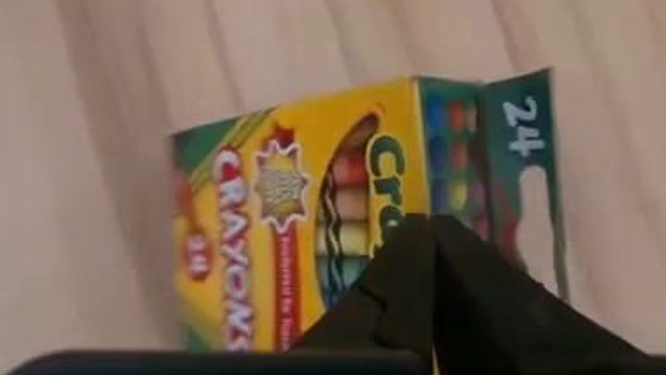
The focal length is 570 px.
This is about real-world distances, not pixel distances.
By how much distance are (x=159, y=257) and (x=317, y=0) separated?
0.101m

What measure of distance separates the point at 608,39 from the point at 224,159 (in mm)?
137

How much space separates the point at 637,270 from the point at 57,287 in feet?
0.634

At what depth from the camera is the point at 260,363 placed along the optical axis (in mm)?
38

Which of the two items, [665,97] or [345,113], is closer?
[345,113]

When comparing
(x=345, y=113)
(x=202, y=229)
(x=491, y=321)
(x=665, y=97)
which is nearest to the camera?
(x=491, y=321)

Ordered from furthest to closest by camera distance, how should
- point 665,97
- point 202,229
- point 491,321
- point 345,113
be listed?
point 665,97 > point 202,229 > point 345,113 > point 491,321

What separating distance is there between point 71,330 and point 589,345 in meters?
0.181

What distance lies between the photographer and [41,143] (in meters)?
0.199

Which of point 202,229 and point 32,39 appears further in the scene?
point 32,39

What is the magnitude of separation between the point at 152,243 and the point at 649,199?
16.8cm

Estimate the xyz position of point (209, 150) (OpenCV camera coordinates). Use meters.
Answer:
(-0.032, -0.010, 0.153)

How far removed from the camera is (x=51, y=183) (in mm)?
198

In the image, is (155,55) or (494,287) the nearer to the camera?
(494,287)

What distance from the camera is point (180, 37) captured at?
196mm

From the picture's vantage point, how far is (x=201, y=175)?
0.156 meters

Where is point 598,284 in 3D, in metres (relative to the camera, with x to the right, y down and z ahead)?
(0.089, 0.033, 0.187)

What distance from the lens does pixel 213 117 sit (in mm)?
195

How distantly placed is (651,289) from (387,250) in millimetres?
142

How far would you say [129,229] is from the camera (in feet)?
0.646

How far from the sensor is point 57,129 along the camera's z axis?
19.9 centimetres

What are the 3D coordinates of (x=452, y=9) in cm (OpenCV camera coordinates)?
(4.2, -6.2, 19.0)

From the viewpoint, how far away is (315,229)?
0.420 ft
